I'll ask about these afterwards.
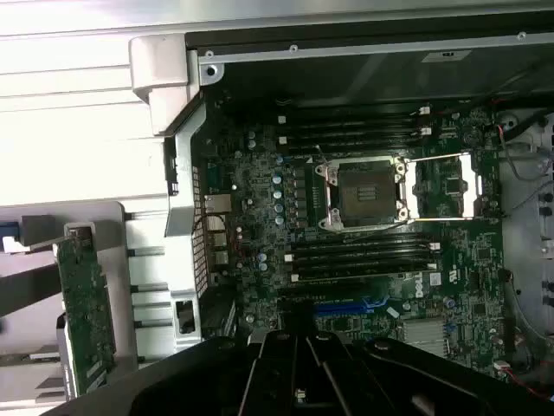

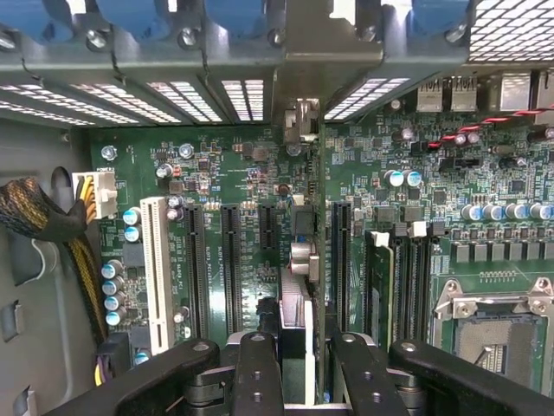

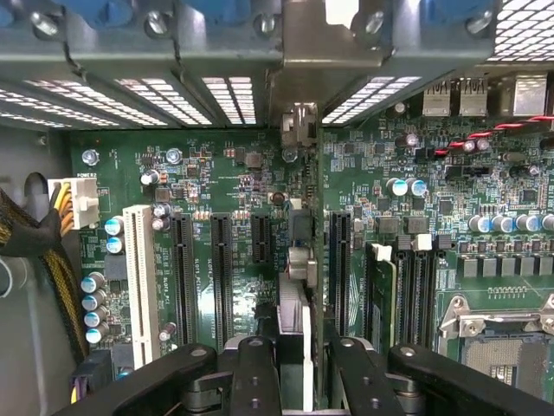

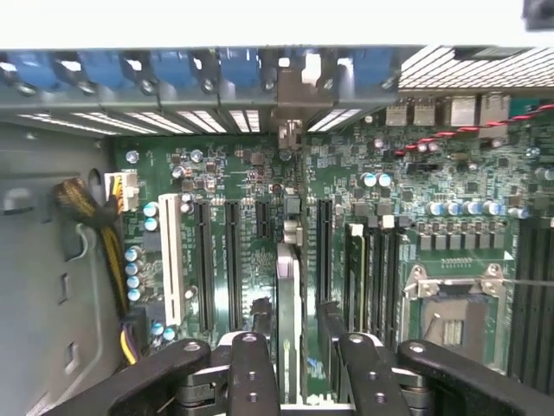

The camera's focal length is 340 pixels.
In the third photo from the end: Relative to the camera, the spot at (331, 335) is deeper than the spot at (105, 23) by 4.2 cm.
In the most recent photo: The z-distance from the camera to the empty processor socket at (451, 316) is 24.2 cm.
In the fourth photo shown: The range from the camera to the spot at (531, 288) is 24.3 cm.
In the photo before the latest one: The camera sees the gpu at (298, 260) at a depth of 13.5 cm.
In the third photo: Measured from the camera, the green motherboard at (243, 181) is 17.5 cm away.
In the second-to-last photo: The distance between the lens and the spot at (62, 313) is 16.9 cm.
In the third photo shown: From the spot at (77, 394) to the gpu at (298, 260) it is 12.2 cm.
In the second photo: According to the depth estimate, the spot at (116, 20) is 6.7 cm from the camera.
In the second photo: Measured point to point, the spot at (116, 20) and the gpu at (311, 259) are 9.5 cm apart.
